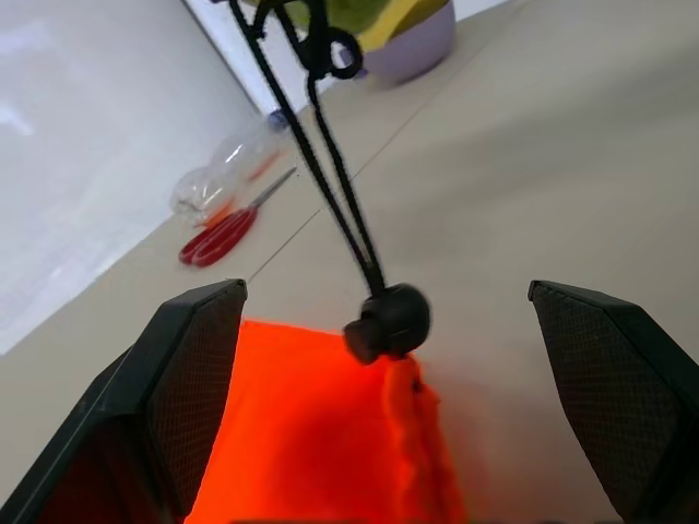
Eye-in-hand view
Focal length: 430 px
Please determine whether the spot at (595, 305) is closer to the camera than the spot at (261, 260). (yes/no)
yes

In terms of depth, which comes first from the camera: the spot at (287, 243) or the spot at (163, 379)?
That would be the spot at (163, 379).

Which of the two, the spot at (407, 338) or the spot at (599, 364), is further from the camera?
The spot at (407, 338) is further.

